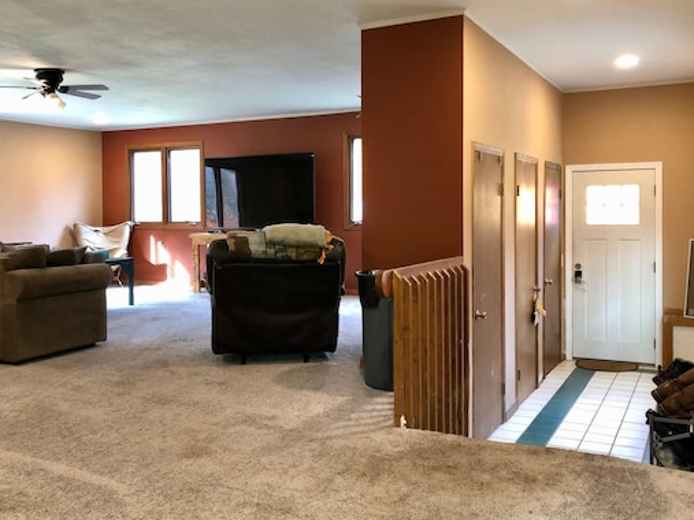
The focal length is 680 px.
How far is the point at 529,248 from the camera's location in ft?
19.5

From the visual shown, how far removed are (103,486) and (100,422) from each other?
899 millimetres

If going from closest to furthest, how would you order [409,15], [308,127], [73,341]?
[409,15] < [73,341] < [308,127]

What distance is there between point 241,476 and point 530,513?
1209mm

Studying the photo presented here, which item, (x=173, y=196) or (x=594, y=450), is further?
(x=173, y=196)

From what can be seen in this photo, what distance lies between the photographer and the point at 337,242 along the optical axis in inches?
205

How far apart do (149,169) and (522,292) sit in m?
7.10

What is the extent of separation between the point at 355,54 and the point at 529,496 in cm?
389

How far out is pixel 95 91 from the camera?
276 inches

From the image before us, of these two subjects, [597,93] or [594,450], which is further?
[597,93]

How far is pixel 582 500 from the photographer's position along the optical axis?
9.04 ft

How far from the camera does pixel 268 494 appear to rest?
2.80m

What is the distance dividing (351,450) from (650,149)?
16.9 feet

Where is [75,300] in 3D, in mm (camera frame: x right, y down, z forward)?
(-2236, 333, 5487)

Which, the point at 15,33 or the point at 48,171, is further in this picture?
the point at 48,171

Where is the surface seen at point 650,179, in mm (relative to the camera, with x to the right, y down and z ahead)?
(3059, -811, 6929)

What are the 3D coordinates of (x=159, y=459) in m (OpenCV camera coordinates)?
(-0.88, 0.94, 3.18)

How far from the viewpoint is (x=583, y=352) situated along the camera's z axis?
7.35 metres

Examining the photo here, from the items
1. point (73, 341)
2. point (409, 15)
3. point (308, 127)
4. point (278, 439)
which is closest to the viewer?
point (278, 439)

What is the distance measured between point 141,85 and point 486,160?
13.2 ft

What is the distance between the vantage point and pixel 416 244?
456 centimetres

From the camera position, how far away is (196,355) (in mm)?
5408

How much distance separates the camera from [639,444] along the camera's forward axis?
4.86 m
